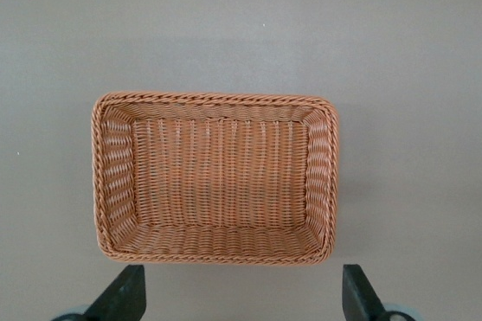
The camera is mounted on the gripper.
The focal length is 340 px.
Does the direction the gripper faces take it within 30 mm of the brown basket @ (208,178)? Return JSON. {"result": false}
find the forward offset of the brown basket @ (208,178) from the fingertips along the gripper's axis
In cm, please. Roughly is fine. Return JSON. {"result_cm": 36}
